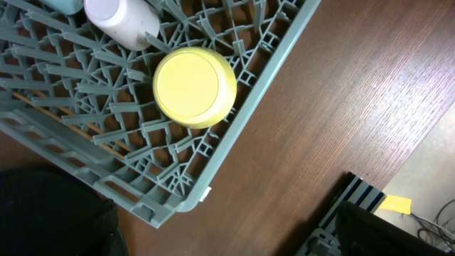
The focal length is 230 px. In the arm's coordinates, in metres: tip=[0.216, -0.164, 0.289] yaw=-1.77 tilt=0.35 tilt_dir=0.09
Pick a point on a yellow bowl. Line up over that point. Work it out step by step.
Yellow bowl: at (195, 84)
Spot straight below the gripper: (244, 131)
Offset right in the image ≈ -0.061 m
Offset up in the image ≈ 0.070 m
Image right, in the arm's axes = (cos(yaw), sin(yaw)) = (cos(-1.77), sin(-1.77)) = (-0.198, -0.980)
Image up, in the arm's axes = (-sin(yaw), cos(yaw)) = (0.980, -0.198)
Move = offset right × image right + offset up × image up = -0.061 × (-0.198, -0.980) + 0.070 × (0.980, -0.198) = (0.081, 0.046) m
New position = tip + move = (0.216, -0.164) + (0.081, 0.046) = (0.297, -0.118) m
Length of the move = √(0.081² + 0.046²) = 0.093 m
Lined up already (within 0.02 m)? 0.093 ≥ 0.02, so no
